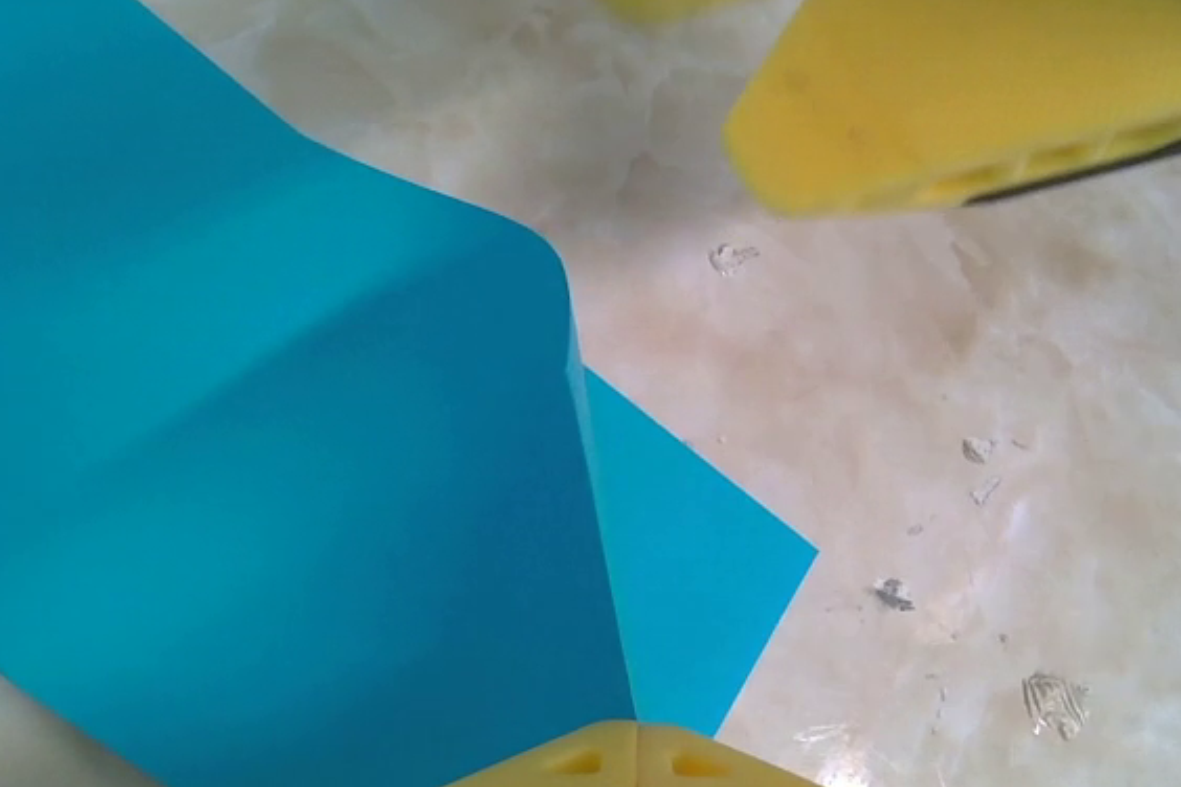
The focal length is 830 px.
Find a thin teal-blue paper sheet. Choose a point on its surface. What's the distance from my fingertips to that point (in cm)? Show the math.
Where the fingertips would meet: at (638, 766), depth ≈ 9.4 cm
Thin teal-blue paper sheet: at (294, 536), depth ≈ 12.3 cm
Ahead = object depth - fingertip depth = 12.3 - 9.4 = 2.9 cm
Right of the fingertips ≈ -5.1 cm
Down from the fingertips ≈ -2.4 cm
Straight-line distance = √(ahead² + right² + down²) = √(2.9² + (-5.1)² + (-2.4)²) = 6.3 cm
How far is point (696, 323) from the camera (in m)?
0.171
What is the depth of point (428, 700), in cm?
12.1
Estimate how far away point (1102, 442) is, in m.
0.208
